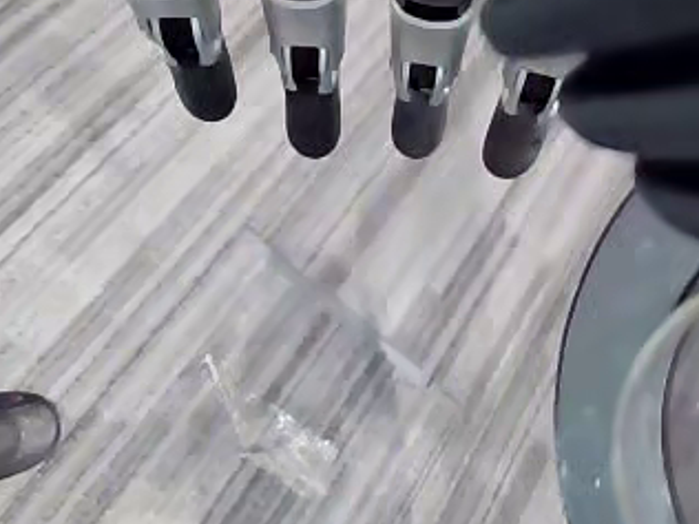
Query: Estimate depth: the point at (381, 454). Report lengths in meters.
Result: 0.672 meters or so.
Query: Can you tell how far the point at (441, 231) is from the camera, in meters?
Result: It's 0.761 meters away.
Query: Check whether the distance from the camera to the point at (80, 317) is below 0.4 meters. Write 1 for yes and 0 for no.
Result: 0
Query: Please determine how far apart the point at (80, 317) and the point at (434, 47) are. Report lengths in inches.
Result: Looks like 21.0 inches.
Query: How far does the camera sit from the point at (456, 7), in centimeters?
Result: It's roughly 15.4 centimeters from the lens.
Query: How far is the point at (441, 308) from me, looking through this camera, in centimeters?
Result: Estimated at 73.5 centimeters.
